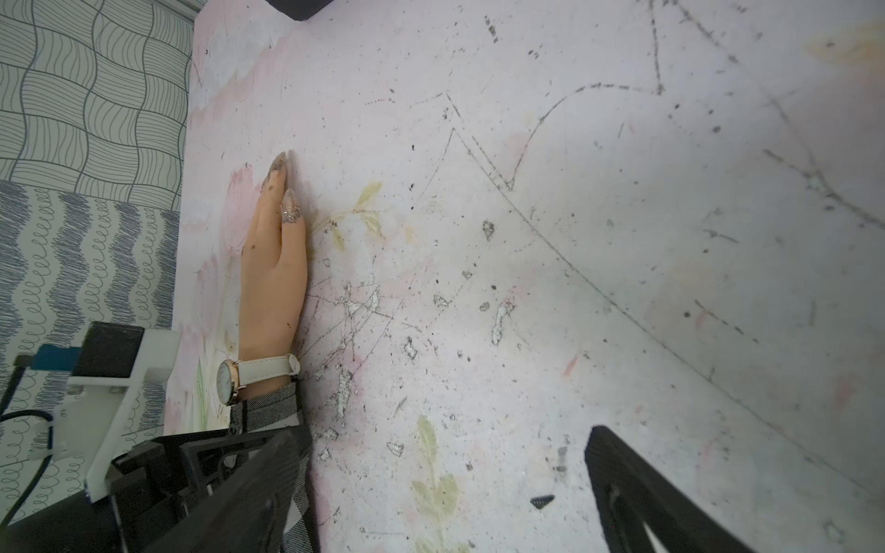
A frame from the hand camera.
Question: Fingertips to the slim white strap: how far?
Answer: 8.2 inches.

